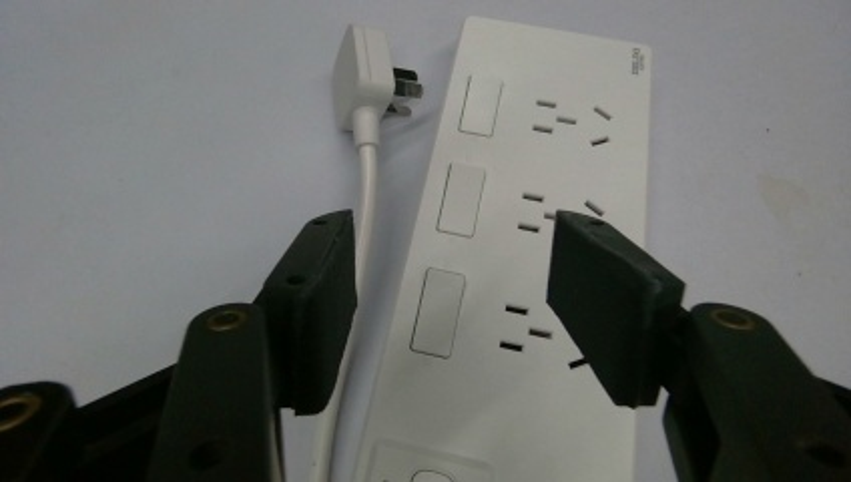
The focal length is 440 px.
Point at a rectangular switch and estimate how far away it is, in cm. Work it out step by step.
Pixel: (442, 296)
Edges: (429, 354), (447, 272)
Span in the image = sqrt((447 - 429)^2 + (354 - 272)^2) = 84 px
True span ≈ 2.9 cm
Depth = focal length * true span / span in the image = 440 * 2.9 / 84 = 15.2 cm
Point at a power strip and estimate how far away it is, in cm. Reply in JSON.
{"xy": [492, 408], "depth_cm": 13.7}
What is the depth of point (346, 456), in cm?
15.4
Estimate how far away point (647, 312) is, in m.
0.075
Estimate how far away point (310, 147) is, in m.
0.197
